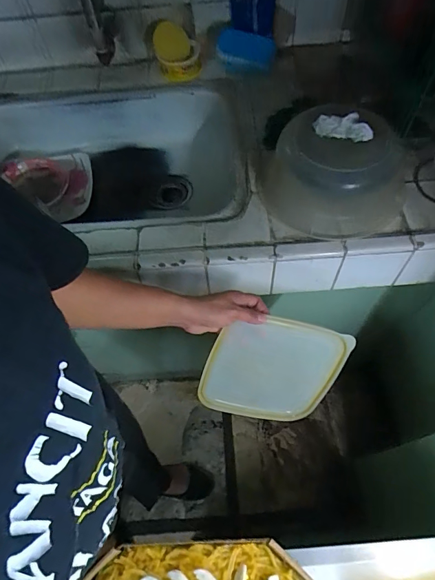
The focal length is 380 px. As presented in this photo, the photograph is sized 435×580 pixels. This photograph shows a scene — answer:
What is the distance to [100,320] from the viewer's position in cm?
49.4

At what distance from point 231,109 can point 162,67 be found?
0.679 ft

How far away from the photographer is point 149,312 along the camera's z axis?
500 millimetres

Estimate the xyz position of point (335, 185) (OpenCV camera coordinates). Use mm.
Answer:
(176, -155, 571)

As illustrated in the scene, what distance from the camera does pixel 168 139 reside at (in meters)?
0.997

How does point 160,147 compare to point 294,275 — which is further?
point 160,147

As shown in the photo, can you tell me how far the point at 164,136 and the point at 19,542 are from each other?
0.941m

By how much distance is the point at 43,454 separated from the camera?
25.7 cm

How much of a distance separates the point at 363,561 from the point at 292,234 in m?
0.465

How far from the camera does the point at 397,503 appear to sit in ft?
3.468

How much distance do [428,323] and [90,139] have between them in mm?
979

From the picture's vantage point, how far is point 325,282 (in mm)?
674

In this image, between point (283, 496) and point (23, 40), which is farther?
point (283, 496)

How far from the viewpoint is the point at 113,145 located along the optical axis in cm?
100.9

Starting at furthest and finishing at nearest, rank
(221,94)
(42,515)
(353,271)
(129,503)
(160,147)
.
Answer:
(129,503) → (160,147) → (221,94) → (353,271) → (42,515)

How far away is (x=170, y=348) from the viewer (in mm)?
1119

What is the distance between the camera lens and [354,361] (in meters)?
1.125

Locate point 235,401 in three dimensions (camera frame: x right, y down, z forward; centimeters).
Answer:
(3.1, 19.3, 66.6)

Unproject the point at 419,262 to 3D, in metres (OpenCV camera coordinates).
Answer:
(0.332, -0.045, 0.629)

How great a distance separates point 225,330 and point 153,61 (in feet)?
2.329

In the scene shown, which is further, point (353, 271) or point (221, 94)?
point (221, 94)

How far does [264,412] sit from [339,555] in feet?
0.785

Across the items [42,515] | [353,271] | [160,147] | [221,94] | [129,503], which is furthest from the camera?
[129,503]
